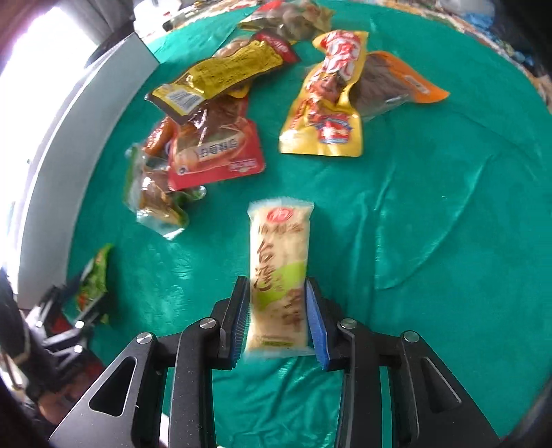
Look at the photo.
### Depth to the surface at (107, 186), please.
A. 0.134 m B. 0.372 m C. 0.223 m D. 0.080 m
C. 0.223 m

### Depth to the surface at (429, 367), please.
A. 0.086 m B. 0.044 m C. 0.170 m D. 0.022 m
B. 0.044 m

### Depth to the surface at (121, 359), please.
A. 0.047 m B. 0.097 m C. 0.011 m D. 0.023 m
A. 0.047 m

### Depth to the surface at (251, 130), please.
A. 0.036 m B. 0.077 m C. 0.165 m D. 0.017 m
C. 0.165 m

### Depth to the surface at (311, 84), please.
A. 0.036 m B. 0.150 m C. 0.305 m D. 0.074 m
B. 0.150 m

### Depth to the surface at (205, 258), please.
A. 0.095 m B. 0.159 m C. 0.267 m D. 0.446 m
B. 0.159 m

